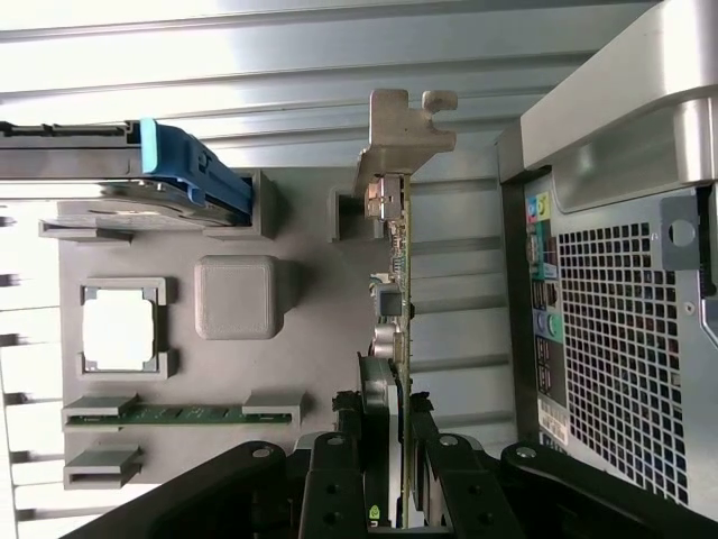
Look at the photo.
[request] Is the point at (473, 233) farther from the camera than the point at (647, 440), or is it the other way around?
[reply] The point at (473, 233)
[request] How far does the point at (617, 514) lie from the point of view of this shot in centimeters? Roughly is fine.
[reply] 8 centimeters
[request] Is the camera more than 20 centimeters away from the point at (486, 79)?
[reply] Yes
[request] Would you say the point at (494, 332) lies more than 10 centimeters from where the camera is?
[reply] Yes
